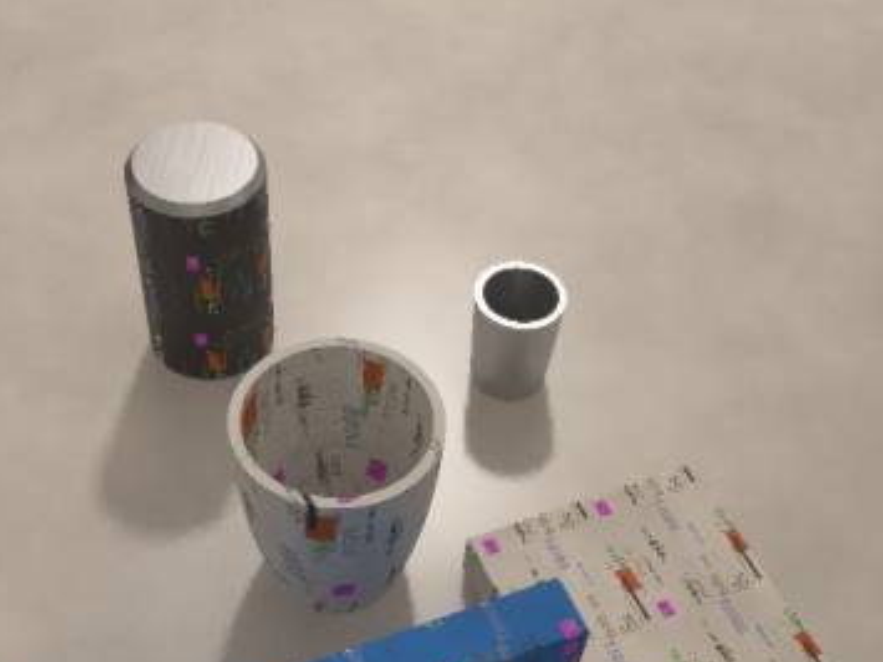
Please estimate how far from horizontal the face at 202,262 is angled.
90 deg

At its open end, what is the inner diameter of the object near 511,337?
3.9 centimeters

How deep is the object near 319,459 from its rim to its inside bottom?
9.8 centimeters

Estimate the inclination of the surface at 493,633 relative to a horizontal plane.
0 deg

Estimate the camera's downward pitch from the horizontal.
47 deg

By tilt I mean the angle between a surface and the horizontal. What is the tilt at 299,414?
85 deg

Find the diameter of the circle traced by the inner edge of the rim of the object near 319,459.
8.0 centimeters

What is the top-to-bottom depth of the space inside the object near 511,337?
5.6 centimeters

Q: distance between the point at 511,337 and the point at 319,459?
11.4 centimeters

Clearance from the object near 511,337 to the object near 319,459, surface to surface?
8.3 centimeters

